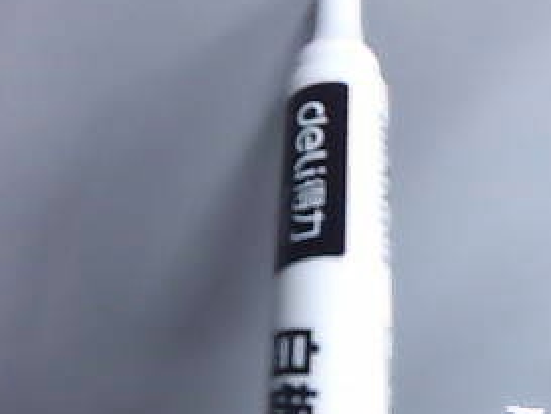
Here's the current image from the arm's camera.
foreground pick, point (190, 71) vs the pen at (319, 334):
pen at (319, 334)
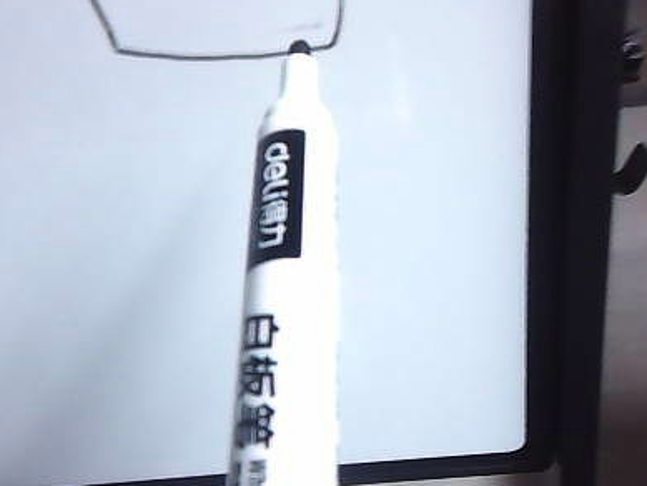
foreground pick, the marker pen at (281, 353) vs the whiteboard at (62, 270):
marker pen
